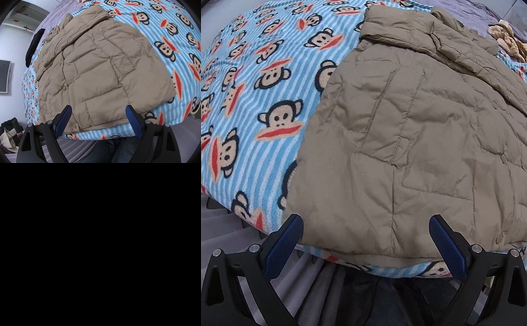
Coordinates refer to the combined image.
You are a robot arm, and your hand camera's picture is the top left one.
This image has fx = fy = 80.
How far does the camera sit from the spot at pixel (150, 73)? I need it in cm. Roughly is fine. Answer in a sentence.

The z-distance from the camera to the spot at pixel (150, 73) is 14 cm.

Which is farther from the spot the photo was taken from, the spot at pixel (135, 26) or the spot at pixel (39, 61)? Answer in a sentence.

Checking the spot at pixel (135, 26) against the spot at pixel (39, 61), the farther from the camera turns out to be the spot at pixel (39, 61).

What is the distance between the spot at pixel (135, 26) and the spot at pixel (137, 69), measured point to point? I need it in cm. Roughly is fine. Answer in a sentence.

The 3D distance between the spot at pixel (135, 26) and the spot at pixel (137, 69) comes to 17 cm.

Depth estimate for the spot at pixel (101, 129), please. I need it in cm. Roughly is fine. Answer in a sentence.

Seen from the camera, the spot at pixel (101, 129) lies at a depth of 18 cm.

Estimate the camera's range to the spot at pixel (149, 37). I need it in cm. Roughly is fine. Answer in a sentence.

Seen from the camera, the spot at pixel (149, 37) lies at a depth of 16 cm.

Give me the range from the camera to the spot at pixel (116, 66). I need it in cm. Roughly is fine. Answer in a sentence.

The distance between the lens and the spot at pixel (116, 66) is 18 cm.

